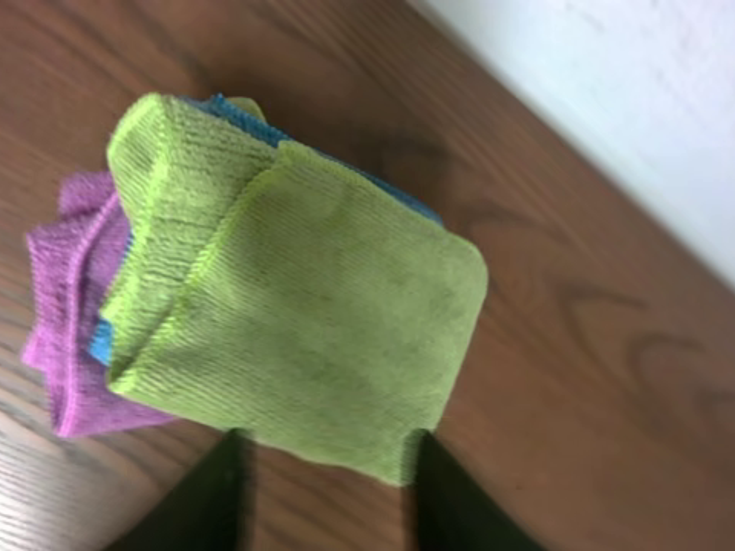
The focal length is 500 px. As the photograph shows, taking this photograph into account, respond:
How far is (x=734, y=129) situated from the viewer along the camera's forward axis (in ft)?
1.190

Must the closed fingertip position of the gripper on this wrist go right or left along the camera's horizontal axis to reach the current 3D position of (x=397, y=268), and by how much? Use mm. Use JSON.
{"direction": "right", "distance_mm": 21}

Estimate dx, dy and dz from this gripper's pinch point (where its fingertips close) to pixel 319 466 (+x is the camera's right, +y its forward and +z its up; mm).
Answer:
(-23, 230, -91)

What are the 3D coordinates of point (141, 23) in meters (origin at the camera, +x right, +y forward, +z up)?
(-0.126, 0.266, 0.141)

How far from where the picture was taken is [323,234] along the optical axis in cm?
18.6

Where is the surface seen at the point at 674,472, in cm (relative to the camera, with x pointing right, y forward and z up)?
(27.4, 46.7, -17.6)

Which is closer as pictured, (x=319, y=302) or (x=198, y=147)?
(x=198, y=147)

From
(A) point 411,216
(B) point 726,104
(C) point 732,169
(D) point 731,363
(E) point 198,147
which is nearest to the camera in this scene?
(E) point 198,147

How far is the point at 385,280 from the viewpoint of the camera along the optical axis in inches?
7.98

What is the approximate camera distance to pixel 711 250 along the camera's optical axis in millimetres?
477

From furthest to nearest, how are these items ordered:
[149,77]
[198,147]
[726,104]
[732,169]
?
[732,169]
[726,104]
[149,77]
[198,147]

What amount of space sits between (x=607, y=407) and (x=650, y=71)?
0.260m

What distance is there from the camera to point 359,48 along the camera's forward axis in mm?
323

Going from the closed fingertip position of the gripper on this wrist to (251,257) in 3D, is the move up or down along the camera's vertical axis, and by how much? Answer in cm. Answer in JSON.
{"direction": "up", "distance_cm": 4.0}

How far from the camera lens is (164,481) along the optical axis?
284mm

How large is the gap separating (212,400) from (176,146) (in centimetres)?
8.8

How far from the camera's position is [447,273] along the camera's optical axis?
8.46 inches

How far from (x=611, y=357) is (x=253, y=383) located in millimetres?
348

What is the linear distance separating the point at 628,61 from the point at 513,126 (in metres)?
0.080

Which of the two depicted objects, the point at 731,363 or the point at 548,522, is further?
the point at 731,363

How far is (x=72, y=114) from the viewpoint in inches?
9.98

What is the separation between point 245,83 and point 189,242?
0.165 m

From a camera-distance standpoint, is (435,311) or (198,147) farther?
(435,311)

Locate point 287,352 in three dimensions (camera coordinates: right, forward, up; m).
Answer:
(-0.031, 0.187, -0.029)

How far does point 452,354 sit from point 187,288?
11.7cm

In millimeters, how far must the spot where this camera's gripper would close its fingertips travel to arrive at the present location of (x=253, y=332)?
91

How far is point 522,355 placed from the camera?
0.390 m
